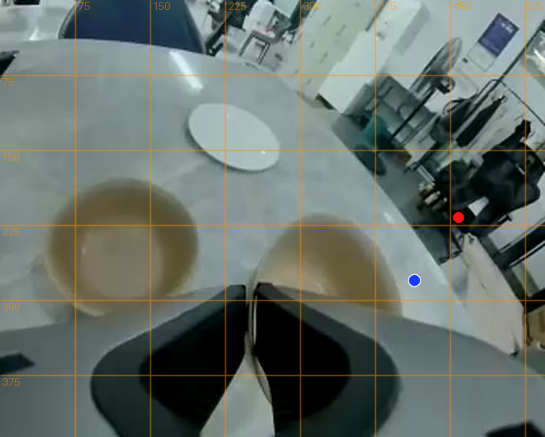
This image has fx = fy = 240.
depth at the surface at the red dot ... 72.3 in.
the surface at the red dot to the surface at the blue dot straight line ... 76.8 in.
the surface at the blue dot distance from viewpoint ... 15.7 in.
